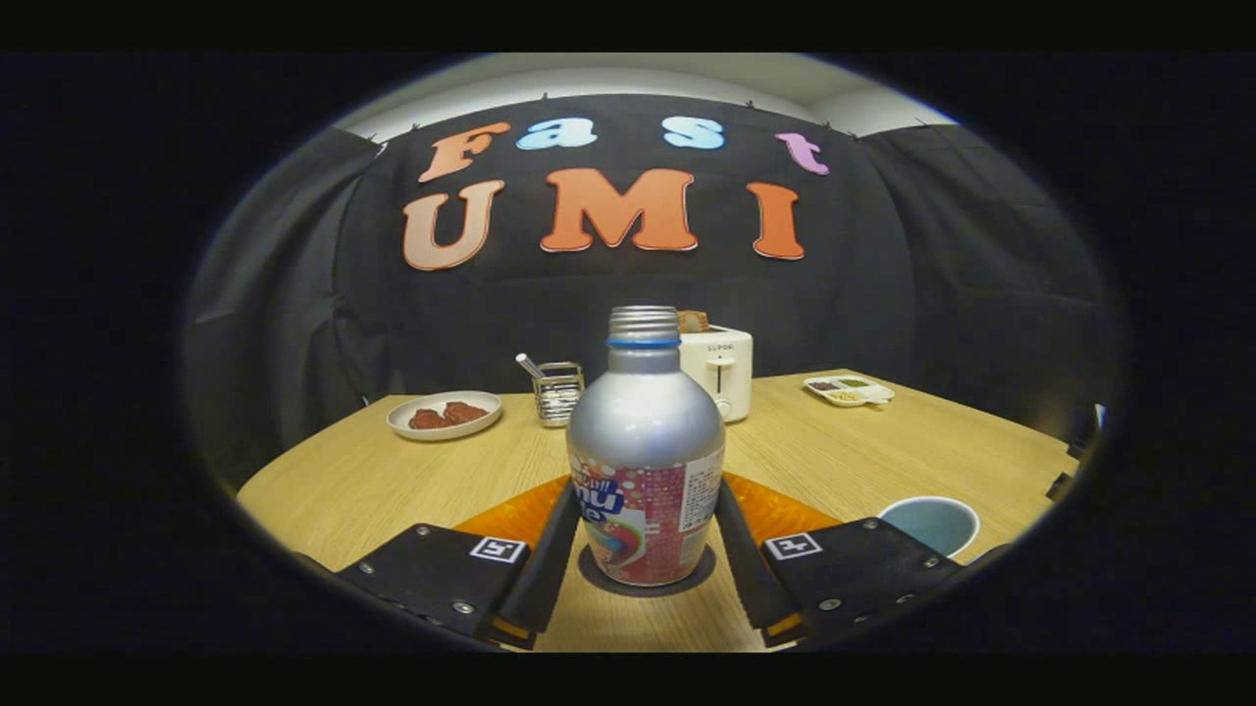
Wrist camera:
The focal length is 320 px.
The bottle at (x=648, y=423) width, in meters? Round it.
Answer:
0.06 m
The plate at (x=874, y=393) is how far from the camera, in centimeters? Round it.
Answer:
46 cm
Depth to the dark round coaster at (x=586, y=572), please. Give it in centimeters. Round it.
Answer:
17 cm
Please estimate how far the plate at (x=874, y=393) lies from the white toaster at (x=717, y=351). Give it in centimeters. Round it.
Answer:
34 cm
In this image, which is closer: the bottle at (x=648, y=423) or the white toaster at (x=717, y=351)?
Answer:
The bottle
